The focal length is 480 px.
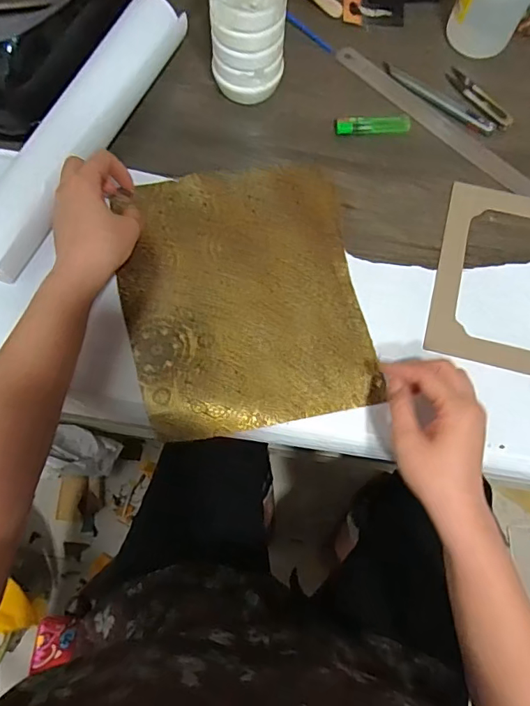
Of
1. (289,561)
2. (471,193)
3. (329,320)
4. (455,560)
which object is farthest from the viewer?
(289,561)

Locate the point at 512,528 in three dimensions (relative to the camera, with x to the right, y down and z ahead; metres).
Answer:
(0.573, 0.407, 1.098)

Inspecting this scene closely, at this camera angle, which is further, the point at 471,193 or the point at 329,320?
the point at 471,193

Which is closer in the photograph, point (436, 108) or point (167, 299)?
point (167, 299)

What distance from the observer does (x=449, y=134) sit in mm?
545

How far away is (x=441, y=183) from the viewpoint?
1.744 feet

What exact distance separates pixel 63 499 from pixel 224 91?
2.993 ft

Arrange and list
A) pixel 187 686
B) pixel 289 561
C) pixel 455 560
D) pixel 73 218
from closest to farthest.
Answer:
pixel 187 686
pixel 455 560
pixel 73 218
pixel 289 561

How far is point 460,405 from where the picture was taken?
1.217 feet

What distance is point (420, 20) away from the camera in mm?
597

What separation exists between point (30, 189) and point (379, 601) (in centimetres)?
60.8

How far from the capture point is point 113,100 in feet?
1.66

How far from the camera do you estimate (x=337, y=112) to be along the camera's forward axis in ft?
1.84

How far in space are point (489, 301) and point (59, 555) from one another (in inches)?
40.12

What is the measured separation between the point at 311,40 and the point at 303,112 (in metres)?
0.10

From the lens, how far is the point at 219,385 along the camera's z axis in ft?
1.48

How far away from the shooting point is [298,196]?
51.5cm

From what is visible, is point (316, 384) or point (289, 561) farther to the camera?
point (289, 561)

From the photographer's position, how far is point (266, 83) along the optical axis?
0.53 metres

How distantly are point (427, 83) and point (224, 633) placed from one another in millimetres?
611

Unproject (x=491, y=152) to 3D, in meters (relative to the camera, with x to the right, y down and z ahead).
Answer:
(0.256, -0.226, 0.545)

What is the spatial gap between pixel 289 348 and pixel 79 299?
195 millimetres

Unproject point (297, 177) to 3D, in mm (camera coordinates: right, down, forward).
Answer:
(35, -191, 525)
